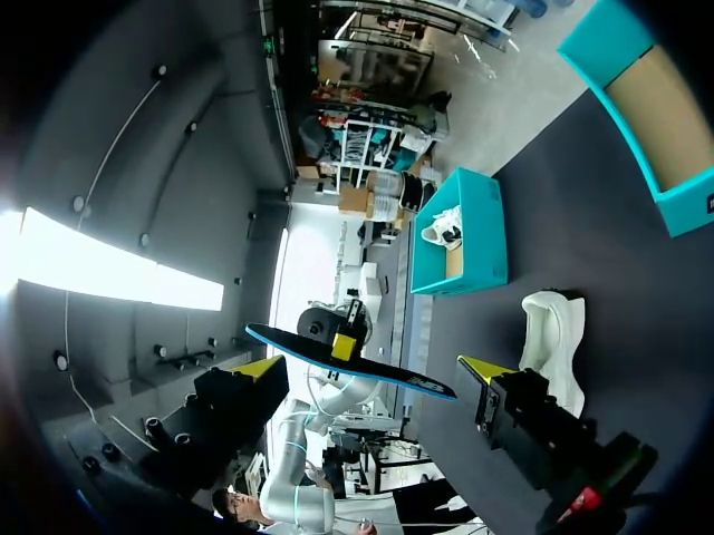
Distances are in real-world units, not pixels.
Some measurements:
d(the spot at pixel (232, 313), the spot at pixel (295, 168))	3.4 meters.
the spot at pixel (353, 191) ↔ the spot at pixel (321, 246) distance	2.3 meters.
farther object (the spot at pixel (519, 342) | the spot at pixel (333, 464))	The spot at pixel (333, 464).
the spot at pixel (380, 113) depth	2.7 meters.
